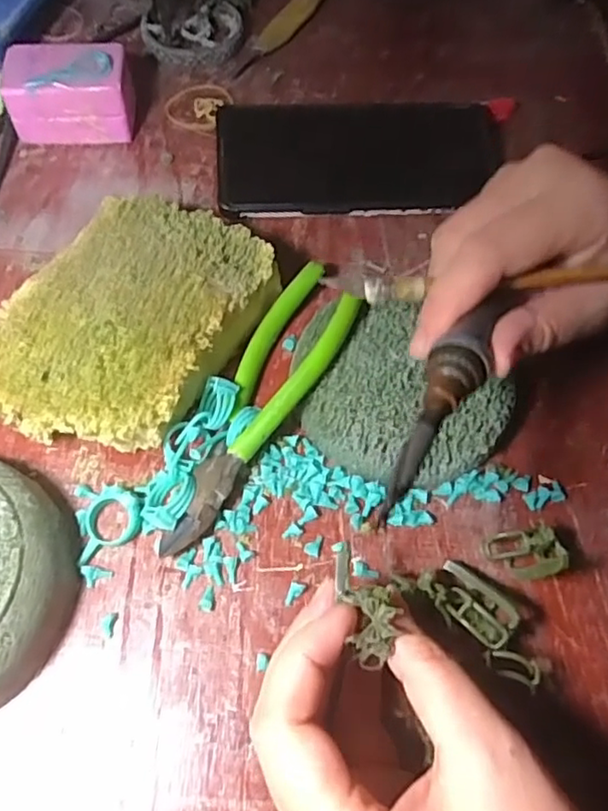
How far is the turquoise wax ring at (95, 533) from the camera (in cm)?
26.9
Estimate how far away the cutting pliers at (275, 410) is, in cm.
29.0
